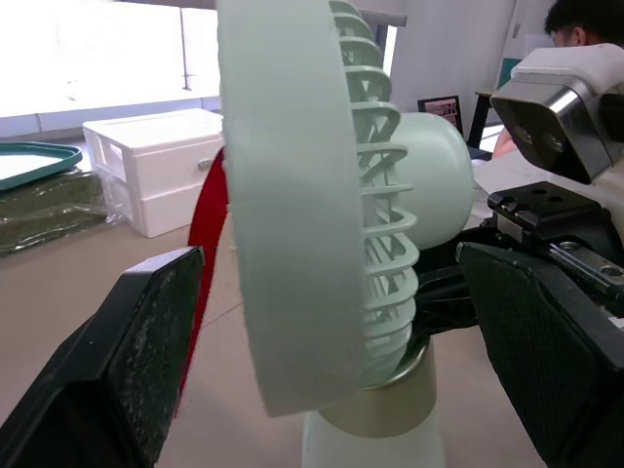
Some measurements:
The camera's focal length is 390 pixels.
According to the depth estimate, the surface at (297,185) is 2.7 inches from the camera.
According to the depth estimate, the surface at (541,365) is 2.7 inches from the camera.
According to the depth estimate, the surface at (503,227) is 6.6 inches from the camera.
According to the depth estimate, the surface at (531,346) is 2.8 inches from the camera.
